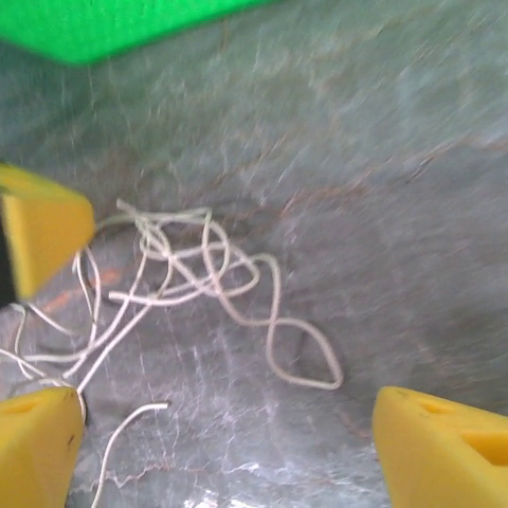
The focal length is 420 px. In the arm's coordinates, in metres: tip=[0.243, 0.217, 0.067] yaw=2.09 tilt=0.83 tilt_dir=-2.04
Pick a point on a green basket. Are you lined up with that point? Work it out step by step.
Green basket: pixel (69, 31)
Where the gripper would land, going straight down: (308, 385)
Error right in the image ≈ -0.086 m
Error up in the image ≈ 0.145 m
Image right, in the arm's axes = (cos(yaw), sin(yaw)) = (cos(2.09), sin(2.09)) = (-0.496, 0.868)
Image up, in the arm's axes = (-sin(yaw), cos(yaw)) = (-0.868, -0.496)
Move = error right × image right + error up × image up = -0.086 × (-0.496, 0.868) + 0.145 × (-0.868, -0.496) = (-0.083, -0.147) m
New position = tip + move = (0.243, 0.217) + (-0.083, -0.147) = (0.160, 0.070) m
Length of the move = √((-0.083)² + (-0.147)²) = 0.169 m
Lined up (within 0.02 m)? 0.169 ≥ 0.02, so no
